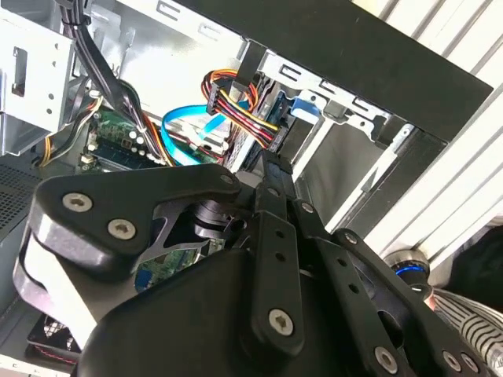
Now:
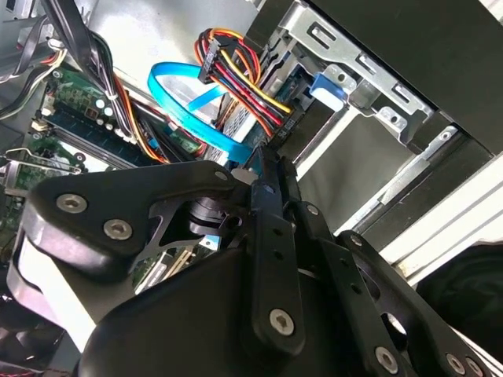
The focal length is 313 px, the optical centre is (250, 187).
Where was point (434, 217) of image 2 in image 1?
[445, 199]
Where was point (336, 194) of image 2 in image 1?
[338, 188]
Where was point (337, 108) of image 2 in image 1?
[315, 122]
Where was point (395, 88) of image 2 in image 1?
[355, 101]
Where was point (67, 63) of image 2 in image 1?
[104, 105]
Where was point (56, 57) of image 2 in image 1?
[95, 103]
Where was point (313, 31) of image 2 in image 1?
[283, 70]
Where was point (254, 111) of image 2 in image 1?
[251, 131]
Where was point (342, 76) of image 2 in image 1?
[313, 97]
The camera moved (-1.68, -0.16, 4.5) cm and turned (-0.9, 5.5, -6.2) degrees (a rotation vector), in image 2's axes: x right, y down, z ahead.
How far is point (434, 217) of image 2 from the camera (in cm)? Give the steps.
Same point in image 1: (445, 199)
Lens distortion: small
With the camera's turn undone = (445, 199) rotated by (0.9, -5.5, 6.2) degrees = (403, 212)
Disparity in x = 403 - 434 = -31 px
Pixels from centre = 403 - 250 = 153 px
Depth = (focal length * move right - pixels from centre * move ahead) / disparity = (313 * (-1.68) - 153 * 4.5) / (-31) = (-525.84 - 688.5) / (-31) = -1214.34 / (-31) = 39.2 cm
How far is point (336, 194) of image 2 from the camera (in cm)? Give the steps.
Same point in image 1: (338, 188)
Lens distortion: small
With the camera's turn undone = (338, 188) rotated by (0.9, -5.5, 6.2) degrees = (306, 191)
Disparity in x = 306 - 336 = -30 px
Pixels from centre = 306 - 250 = 56 px
Depth = (focal length * move right - pixels from centre * move ahead) / disparity = (313 * (-1.68) - 56 * 4.5) / (-30) = (-525.84 - 252) / (-30) = -777.84 / (-30) = 25.9 cm
